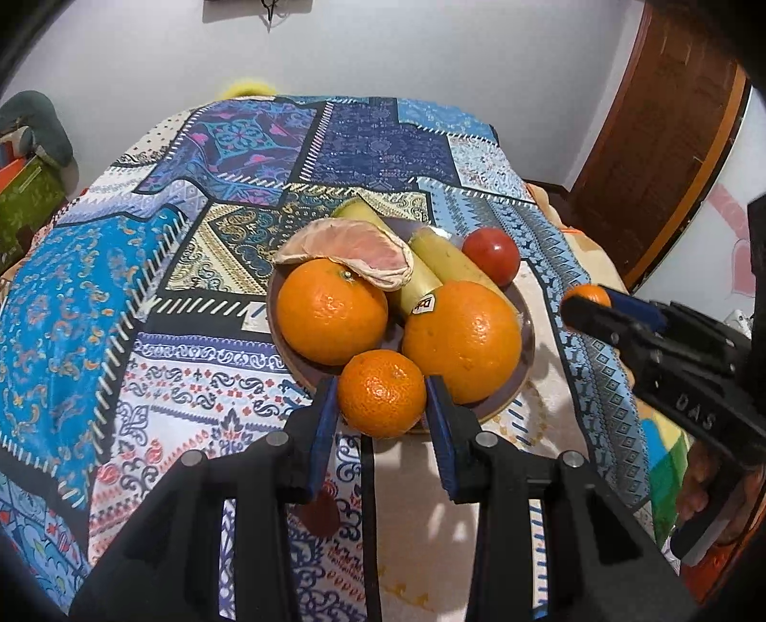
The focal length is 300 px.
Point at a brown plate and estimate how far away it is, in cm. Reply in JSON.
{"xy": [307, 372], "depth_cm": 15.1}
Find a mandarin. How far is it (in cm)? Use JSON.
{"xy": [331, 314], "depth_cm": 14.3}
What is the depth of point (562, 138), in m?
1.425
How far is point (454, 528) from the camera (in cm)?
12.5
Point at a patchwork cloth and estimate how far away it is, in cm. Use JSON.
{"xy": [139, 353], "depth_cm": 14.7}
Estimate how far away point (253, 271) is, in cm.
21.0
